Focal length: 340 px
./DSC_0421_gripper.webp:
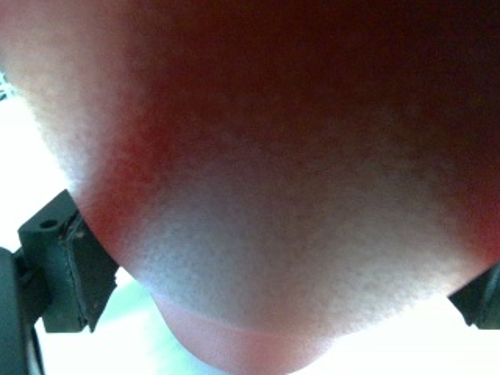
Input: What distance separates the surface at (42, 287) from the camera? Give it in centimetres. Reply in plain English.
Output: Somewhere near 7.1 centimetres.
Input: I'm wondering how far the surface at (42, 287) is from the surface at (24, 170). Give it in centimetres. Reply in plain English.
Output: I get 20.7 centimetres.
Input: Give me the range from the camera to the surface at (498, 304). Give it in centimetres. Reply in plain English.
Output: Roughly 7.6 centimetres from the viewpoint.
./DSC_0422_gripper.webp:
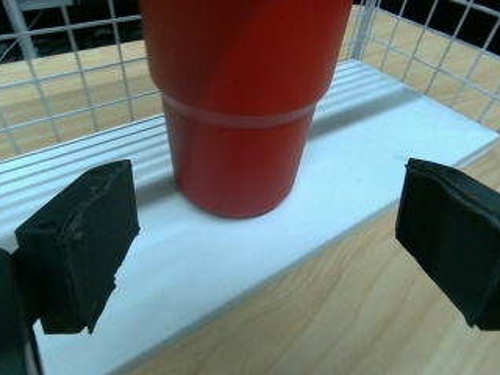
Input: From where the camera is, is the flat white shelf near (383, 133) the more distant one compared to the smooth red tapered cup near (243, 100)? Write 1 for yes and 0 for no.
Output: 1
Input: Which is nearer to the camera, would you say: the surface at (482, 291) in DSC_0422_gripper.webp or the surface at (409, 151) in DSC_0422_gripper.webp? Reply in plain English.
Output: That's the surface at (482, 291) in DSC_0422_gripper.webp.
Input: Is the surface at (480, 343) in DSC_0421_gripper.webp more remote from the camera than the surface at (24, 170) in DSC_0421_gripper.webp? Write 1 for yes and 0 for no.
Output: 0
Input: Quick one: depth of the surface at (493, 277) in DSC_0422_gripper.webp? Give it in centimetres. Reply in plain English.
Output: 7.2 centimetres or so.
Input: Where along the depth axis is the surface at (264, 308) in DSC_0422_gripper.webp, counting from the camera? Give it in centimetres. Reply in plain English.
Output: Depth: 16.9 centimetres.
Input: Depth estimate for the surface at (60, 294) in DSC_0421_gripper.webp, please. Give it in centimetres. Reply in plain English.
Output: 7.4 centimetres from the camera.
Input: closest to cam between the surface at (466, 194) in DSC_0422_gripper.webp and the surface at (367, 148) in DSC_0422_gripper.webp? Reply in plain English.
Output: The surface at (466, 194) in DSC_0422_gripper.webp is closer.
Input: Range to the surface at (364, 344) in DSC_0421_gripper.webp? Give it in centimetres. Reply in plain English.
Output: The depth is 14.1 centimetres.
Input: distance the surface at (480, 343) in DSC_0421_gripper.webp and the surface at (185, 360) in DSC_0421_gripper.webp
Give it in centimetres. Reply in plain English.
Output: That's roughly 12.5 centimetres.
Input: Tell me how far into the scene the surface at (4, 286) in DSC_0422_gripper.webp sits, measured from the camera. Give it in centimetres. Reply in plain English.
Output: Roughly 5.8 centimetres from the viewpoint.
